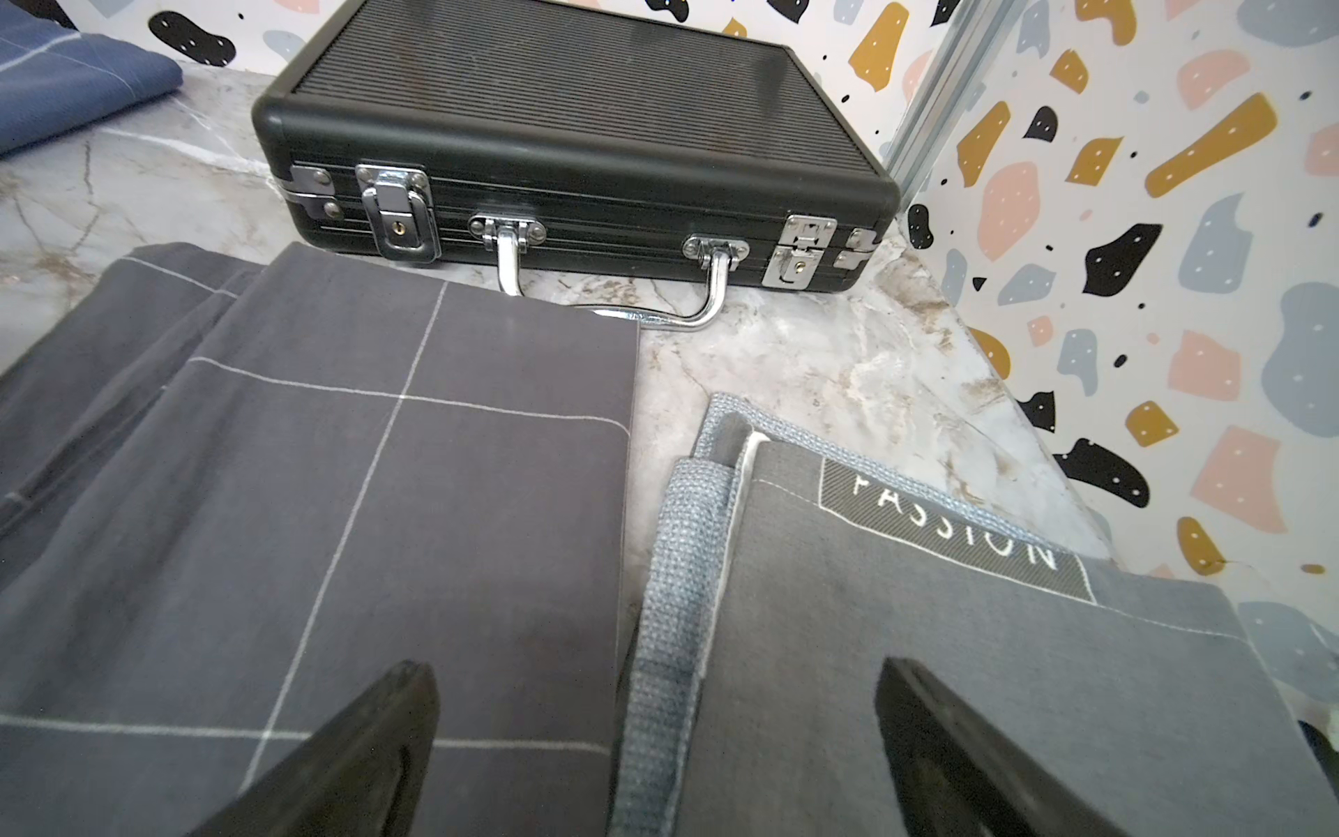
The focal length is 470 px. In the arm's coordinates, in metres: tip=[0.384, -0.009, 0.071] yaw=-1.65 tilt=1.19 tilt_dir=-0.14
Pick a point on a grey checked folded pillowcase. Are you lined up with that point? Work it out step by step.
Grey checked folded pillowcase: pixel (364, 507)
Going straight down, the gripper lands at: (637, 727)
Gap right in the picture ≈ -0.084 m
Gap up in the picture ≈ 0.047 m
Picture right, in the arm's axes = (cos(yaw), sin(yaw)) = (cos(-1.65), sin(-1.65)) = (-0.079, -0.997)
Picture up, in the arm's axes = (-sin(yaw), cos(yaw)) = (0.997, -0.079)
Move = gap right * picture right + gap up * picture up = -0.084 * (-0.079, -0.997) + 0.047 * (0.997, -0.079) = (0.053, 0.080) m
Goal = tip + move = (0.384, -0.009) + (0.053, 0.080) = (0.437, 0.071) m
Length of the move = sqrt(0.053^2 + 0.080^2) = 0.096 m
Lined up (within 0.02 m)? 0.096 >= 0.02, so no
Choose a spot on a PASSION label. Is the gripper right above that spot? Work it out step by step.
PASSION label: pixel (955, 533)
Going straight down, the gripper lands at: (637, 727)
Gap right in the picture ≈ 0.127 m
Gap up in the picture ≈ 0.068 m
Picture right, in the arm's axes = (cos(yaw), sin(yaw)) = (cos(-1.65), sin(-1.65)) = (-0.079, -0.997)
Picture up, in the arm's axes = (-sin(yaw), cos(yaw)) = (0.997, -0.079)
Move = gap right * picture right + gap up * picture up = 0.127 * (-0.079, -0.997) + 0.068 * (0.997, -0.079) = (0.058, -0.132) m
Goal = tip + move = (0.384, -0.009) + (0.058, -0.132) = (0.442, -0.141) m
Length of the move = sqrt(0.058^2 + (-0.132)^2) = 0.144 m
Lined up (within 0.02 m)? 0.144 >= 0.02, so no
